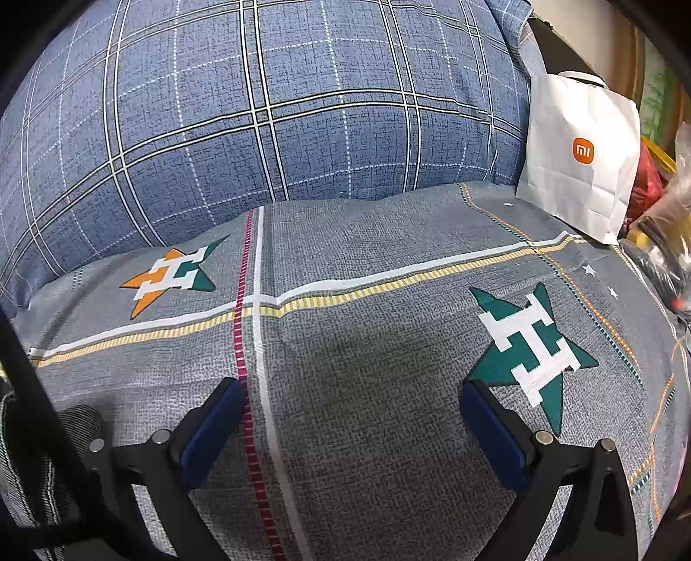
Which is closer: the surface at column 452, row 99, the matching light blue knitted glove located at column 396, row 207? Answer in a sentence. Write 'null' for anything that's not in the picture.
null
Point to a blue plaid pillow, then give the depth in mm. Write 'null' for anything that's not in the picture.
column 259, row 99, 187 mm
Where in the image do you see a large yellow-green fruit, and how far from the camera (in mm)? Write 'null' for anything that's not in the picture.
null
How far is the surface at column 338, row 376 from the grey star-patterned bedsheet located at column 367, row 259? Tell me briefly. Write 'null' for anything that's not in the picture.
roughly 88 mm
